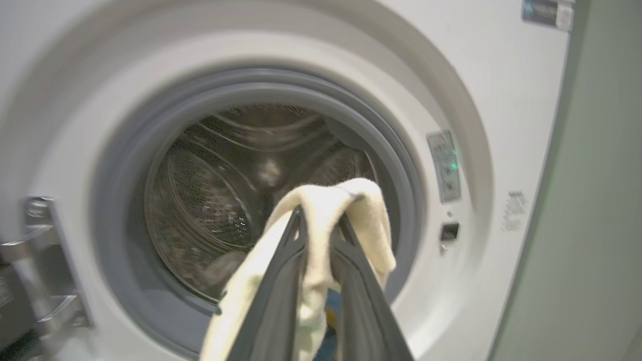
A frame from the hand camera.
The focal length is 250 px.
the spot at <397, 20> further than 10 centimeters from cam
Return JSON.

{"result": true}

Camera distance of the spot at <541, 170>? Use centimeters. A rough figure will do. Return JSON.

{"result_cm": 25}

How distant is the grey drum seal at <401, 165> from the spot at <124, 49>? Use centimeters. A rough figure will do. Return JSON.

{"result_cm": 26}

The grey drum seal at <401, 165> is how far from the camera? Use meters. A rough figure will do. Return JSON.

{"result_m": 0.24}

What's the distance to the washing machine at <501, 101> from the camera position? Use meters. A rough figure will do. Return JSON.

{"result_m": 0.22}

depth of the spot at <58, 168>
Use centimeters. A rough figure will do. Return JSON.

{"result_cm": 20}

